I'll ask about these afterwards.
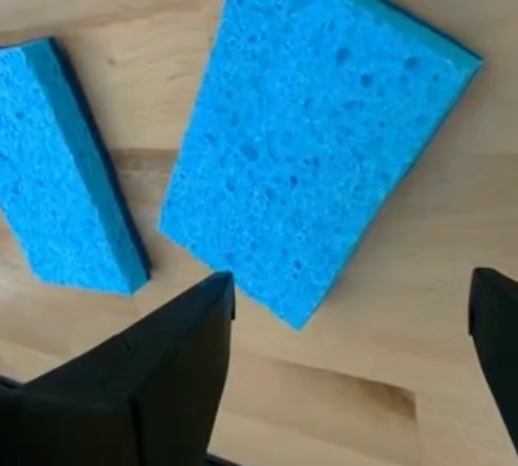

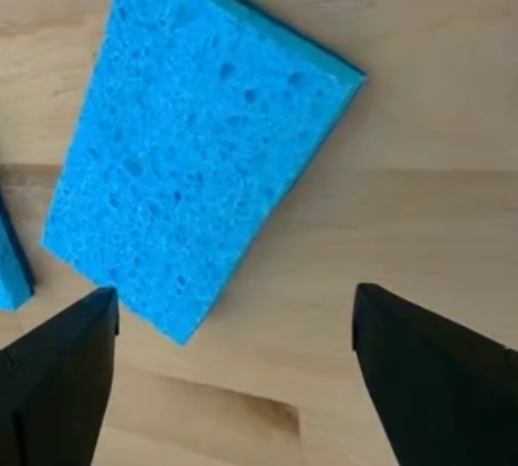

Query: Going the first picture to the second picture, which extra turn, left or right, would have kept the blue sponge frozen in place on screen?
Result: Left.
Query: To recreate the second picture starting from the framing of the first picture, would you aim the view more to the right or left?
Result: Right.
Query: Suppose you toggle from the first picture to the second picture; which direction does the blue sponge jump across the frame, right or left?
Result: Left.
